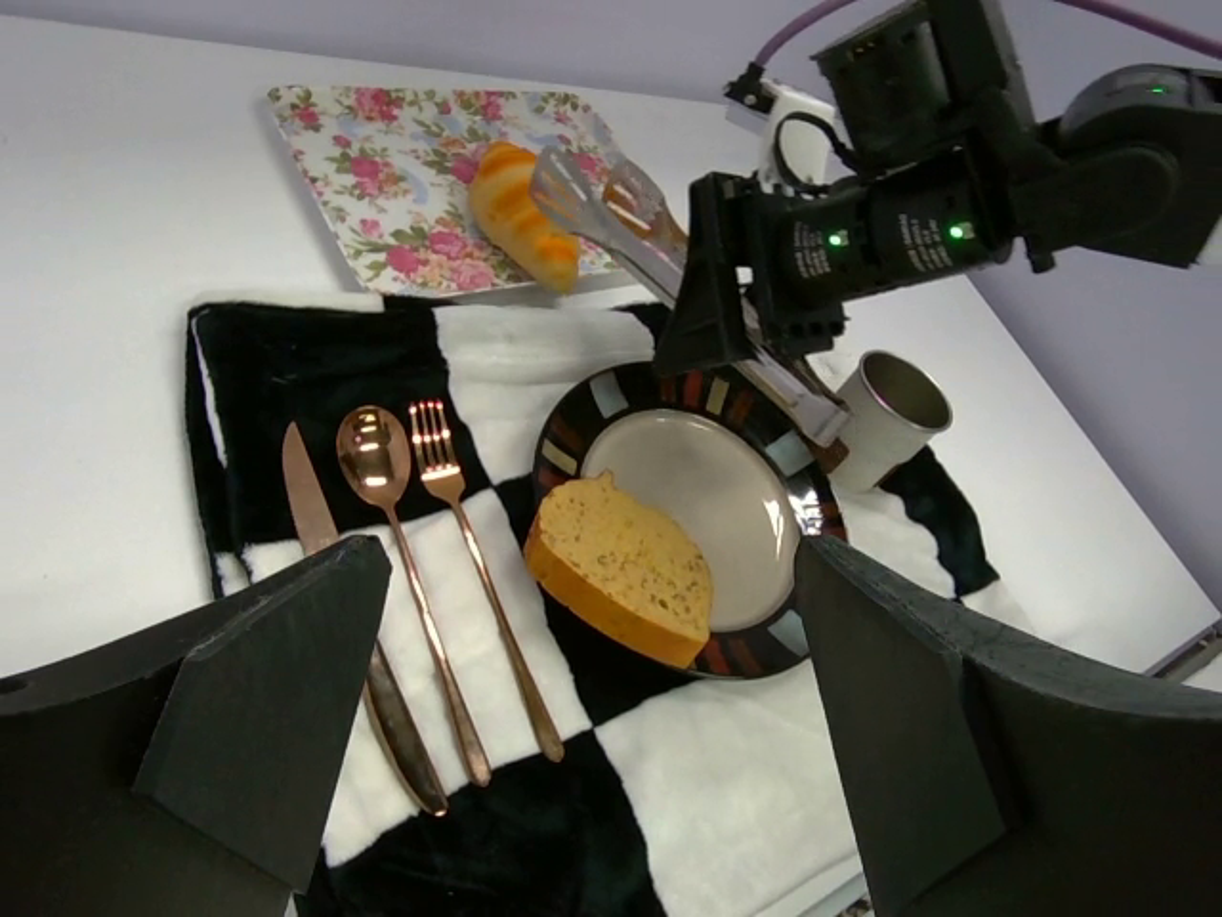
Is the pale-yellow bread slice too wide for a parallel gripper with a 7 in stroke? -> No
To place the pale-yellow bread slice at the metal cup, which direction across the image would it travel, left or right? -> right
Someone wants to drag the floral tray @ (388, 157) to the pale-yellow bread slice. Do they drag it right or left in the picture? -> right
